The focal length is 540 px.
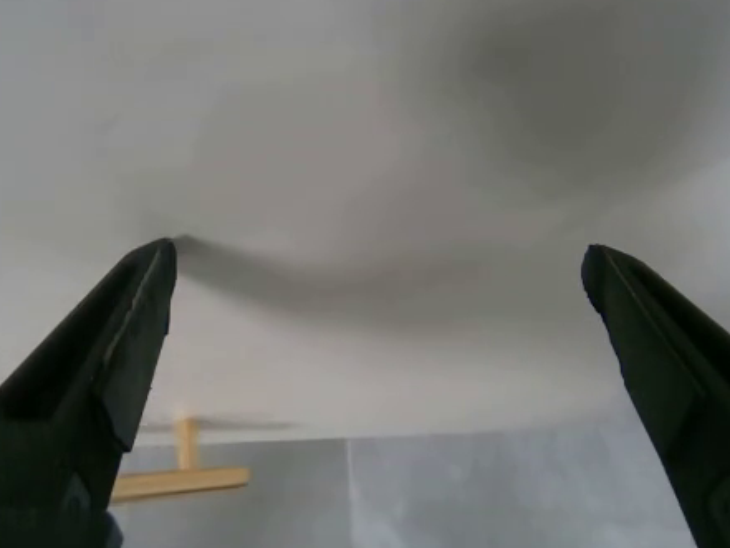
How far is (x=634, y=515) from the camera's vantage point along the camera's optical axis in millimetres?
658

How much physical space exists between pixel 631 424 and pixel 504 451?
18.4cm

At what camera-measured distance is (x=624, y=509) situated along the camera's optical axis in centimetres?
66.6

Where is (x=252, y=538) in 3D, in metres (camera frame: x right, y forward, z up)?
(-0.169, 0.806, -0.398)

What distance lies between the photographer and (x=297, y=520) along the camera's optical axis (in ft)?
2.831

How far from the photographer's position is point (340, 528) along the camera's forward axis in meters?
0.918

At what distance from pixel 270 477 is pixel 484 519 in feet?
1.074

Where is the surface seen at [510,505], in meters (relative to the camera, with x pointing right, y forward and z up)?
(0.204, 0.771, -0.327)

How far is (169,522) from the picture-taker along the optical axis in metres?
0.725

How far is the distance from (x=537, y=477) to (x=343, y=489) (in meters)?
0.344

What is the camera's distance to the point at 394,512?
908mm

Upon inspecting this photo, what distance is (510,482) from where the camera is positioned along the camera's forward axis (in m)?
0.776

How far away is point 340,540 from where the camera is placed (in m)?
0.913

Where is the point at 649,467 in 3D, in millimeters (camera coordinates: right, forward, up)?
(337, 653, -230)

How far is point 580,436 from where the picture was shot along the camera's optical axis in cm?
71.8
